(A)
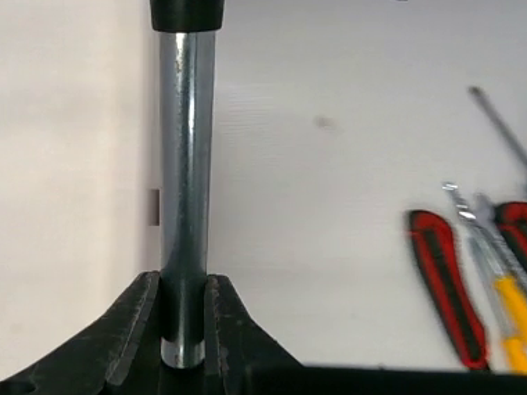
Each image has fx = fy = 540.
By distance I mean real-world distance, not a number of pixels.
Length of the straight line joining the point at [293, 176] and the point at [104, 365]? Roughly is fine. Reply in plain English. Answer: The 3D distance between the point at [293, 176] and the point at [104, 365] comes to 43 cm.
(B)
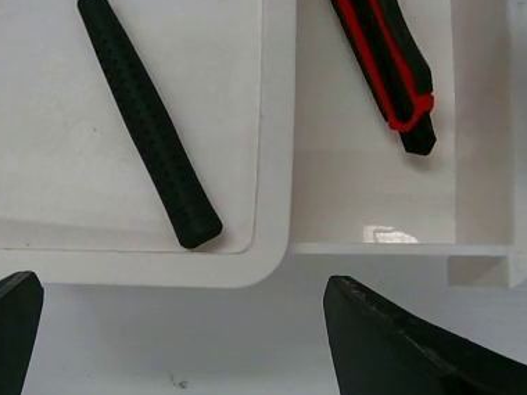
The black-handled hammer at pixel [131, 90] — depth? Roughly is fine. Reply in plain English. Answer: From the viewpoint of this photo, the black-handled hammer at pixel [131, 90] is 24 cm away.
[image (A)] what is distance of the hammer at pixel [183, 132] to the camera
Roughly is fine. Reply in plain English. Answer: As far as I can tell, the hammer at pixel [183, 132] is 12 cm from the camera.
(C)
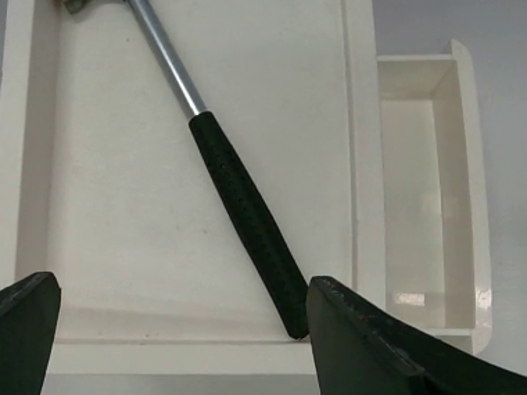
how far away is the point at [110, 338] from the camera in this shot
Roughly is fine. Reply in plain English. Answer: The point at [110, 338] sits 27 cm from the camera.
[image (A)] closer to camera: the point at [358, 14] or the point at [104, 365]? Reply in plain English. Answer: Out of the point at [358, 14] and the point at [104, 365], closest to the camera is the point at [104, 365].
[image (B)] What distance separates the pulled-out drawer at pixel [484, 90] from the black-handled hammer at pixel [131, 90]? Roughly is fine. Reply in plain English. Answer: The estimated distance from the black-handled hammer at pixel [131, 90] to the pulled-out drawer at pixel [484, 90] is 19 cm.
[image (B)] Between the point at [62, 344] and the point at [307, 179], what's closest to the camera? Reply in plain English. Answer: Out of the point at [62, 344] and the point at [307, 179], closest to the camera is the point at [307, 179].
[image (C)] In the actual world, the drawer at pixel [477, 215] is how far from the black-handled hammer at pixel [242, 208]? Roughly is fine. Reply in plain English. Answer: Between the drawer at pixel [477, 215] and the black-handled hammer at pixel [242, 208], the distance is 26 cm.
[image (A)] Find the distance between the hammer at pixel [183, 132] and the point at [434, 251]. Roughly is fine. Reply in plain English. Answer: From the hammer at pixel [183, 132] to the point at [434, 251] it is 41 cm.
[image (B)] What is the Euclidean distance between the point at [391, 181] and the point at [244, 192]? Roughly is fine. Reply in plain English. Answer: The vector from the point at [391, 181] to the point at [244, 192] has a length of 12 cm.
